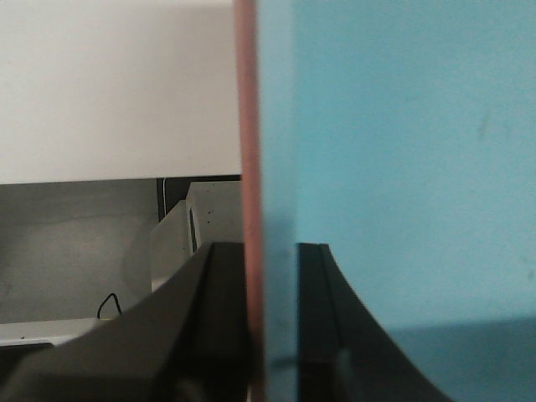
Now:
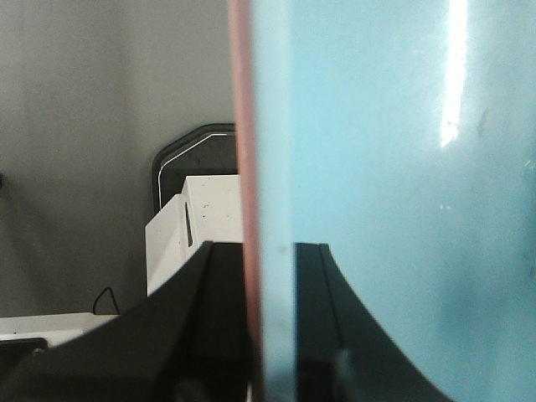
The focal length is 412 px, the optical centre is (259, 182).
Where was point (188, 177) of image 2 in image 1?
[192, 184]
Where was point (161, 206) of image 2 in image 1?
[165, 213]
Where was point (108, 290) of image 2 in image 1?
[112, 296]
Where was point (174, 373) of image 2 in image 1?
on the gripper
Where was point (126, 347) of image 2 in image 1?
on the gripper
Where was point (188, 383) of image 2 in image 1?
on the gripper
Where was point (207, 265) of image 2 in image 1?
on the gripper
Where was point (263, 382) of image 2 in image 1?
on the gripper
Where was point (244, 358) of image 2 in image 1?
on the gripper
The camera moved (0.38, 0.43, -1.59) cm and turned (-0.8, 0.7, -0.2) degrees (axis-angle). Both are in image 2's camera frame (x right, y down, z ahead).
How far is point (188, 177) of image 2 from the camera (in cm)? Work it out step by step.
Match in image 1: (192, 184)
Lens distortion: small
With the camera's turn undone = (192, 184) rotated by (0.8, -0.7, 0.2) degrees = (187, 178)
Parallax in x = 187 - 188 = -1 px, too small to triangulate
Depth by eye ~ 93.5 cm
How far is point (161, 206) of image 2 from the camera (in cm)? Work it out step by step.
Match in image 1: (165, 213)
Lens distortion: small
With the camera's turn undone = (165, 213) rotated by (0.8, -0.7, 0.2) degrees = (160, 207)
Parallax in x = 160 - 161 = -1 px, too small to triangulate
Depth by eye ~ 101.6 cm
